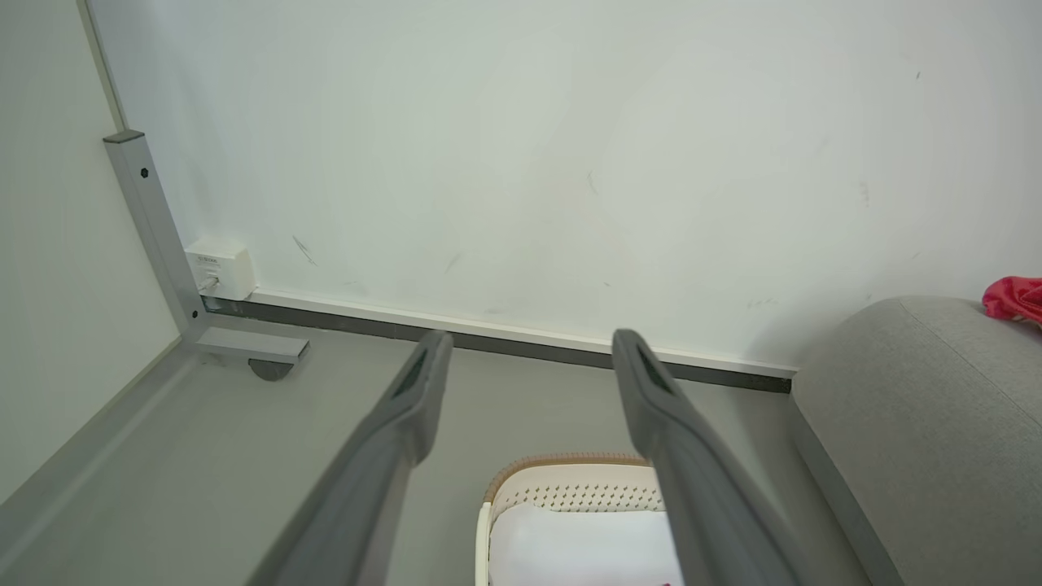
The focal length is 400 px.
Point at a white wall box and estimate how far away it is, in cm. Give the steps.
Location: (218, 269)
Edges: (212, 238), (233, 299)
Size in the image = sqrt((233 - 212)**2 + (299 - 238)**2) = 65 px
Real size ~ 11.1 cm
Distance = focal length * real size / size in the image = 400 * 11.1 / 65 = 68.3 cm
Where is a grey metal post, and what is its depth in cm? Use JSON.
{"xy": [151, 220], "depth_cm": 50.2}
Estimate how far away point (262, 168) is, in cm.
62.1
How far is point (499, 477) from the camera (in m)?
0.42
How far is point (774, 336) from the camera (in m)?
0.78
